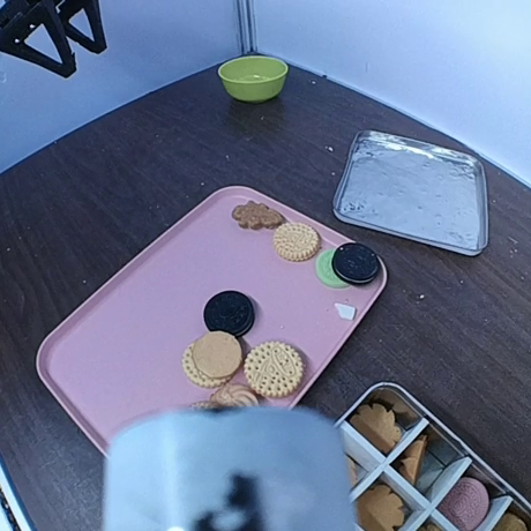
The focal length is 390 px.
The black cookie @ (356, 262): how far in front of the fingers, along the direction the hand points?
Something like 27.5 cm.

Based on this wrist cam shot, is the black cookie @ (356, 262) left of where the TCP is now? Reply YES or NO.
NO

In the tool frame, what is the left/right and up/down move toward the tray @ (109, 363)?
Move 11.8 cm left and 12.6 cm down.

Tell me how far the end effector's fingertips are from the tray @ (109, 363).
27.8 cm in a straight line.

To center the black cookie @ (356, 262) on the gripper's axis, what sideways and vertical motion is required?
You'd move 11.4 cm right and 4.8 cm down.

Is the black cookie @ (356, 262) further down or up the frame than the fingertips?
In the frame, the black cookie @ (356, 262) appears further up.

